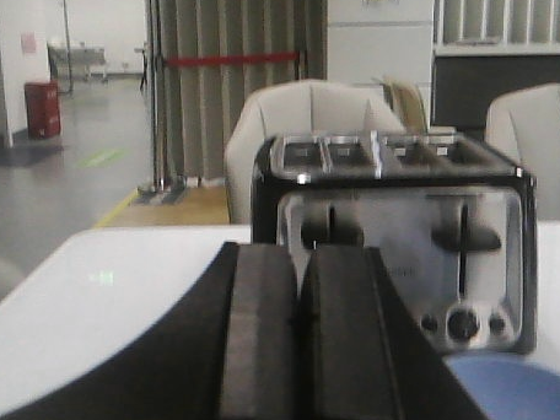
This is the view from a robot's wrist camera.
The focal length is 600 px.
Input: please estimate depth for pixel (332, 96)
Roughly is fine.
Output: About 1.6 m from the camera.
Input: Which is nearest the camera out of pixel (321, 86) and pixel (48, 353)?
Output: That's pixel (48, 353).
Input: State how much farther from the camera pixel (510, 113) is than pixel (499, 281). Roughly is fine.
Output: 0.9 m farther.
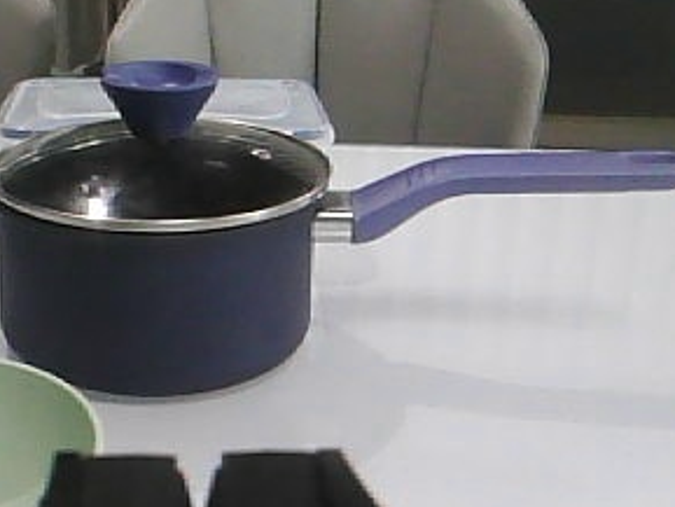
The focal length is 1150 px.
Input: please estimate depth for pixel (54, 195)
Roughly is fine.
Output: About 0.5 m from the camera.
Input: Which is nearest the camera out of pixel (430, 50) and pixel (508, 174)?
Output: That's pixel (508, 174).
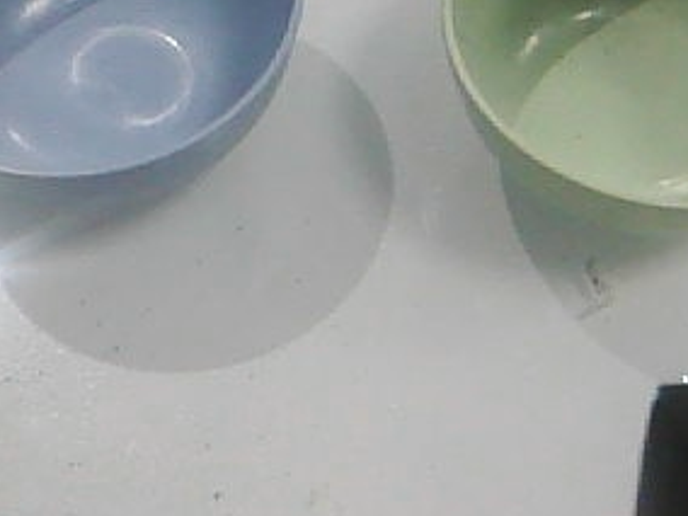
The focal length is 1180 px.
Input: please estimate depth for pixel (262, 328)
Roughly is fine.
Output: About 0.4 m from the camera.
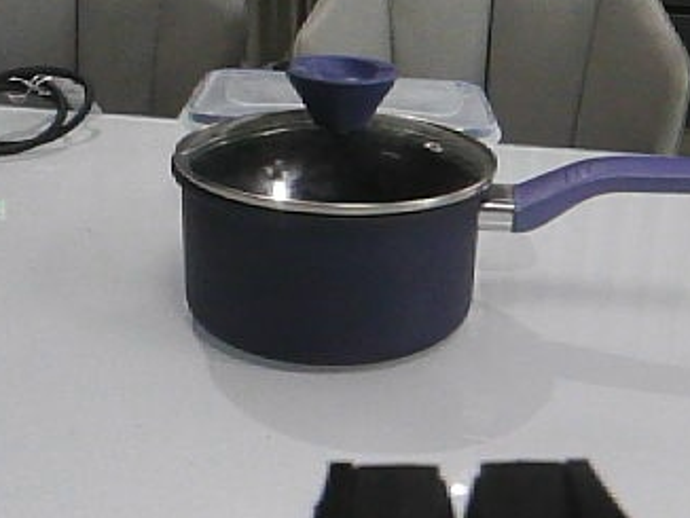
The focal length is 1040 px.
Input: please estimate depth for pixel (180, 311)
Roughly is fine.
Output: About 0.6 m from the camera.
